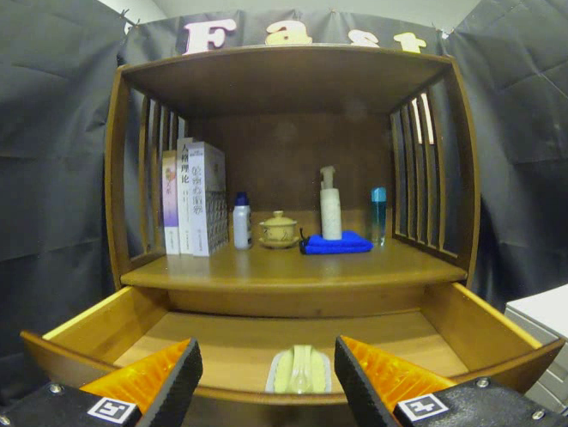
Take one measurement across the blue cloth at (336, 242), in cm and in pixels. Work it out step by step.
Physical size ≈ 13.6 cm
Edge pixels: (300, 244), (368, 241)
Apparent size = √((368 − 300)² + (244 − 241)²) = 68 px
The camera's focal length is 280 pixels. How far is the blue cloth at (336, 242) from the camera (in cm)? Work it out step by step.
Distance = focal length × physical size / apparent size = 280 × 13.6 / 68 = 56.0 cm
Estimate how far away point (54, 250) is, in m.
0.77
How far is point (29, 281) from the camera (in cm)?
67.0
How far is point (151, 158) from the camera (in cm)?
50.6
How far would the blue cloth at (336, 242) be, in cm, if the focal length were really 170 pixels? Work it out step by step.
Distance = focal length × physical size / apparent size = 170 × 13.6 / 68 = 34.0 cm
